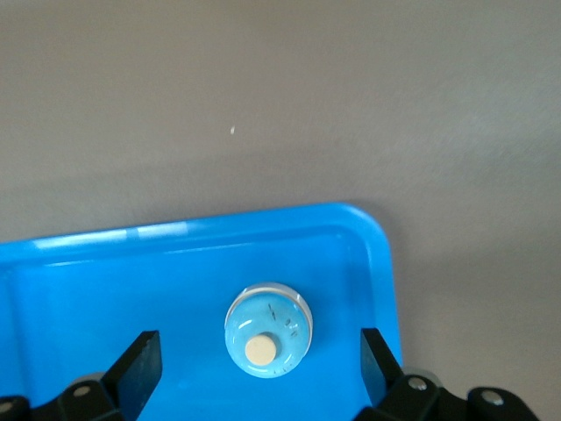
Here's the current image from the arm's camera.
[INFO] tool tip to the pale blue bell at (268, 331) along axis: 52 mm
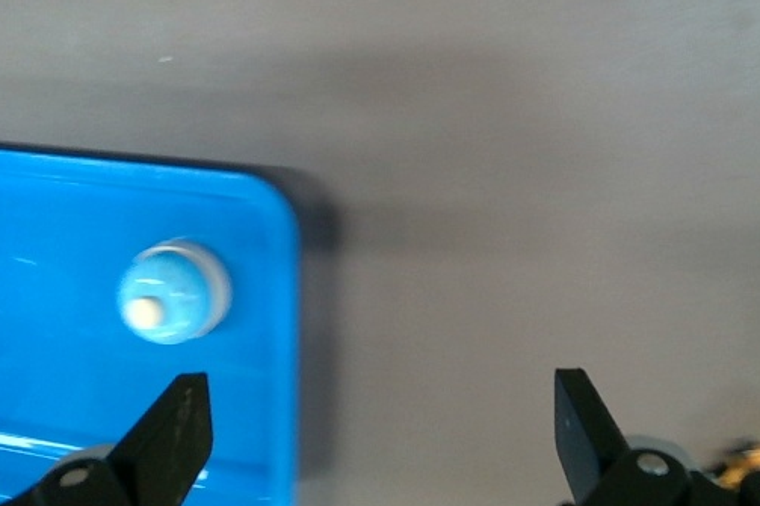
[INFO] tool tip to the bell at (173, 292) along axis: 181 mm
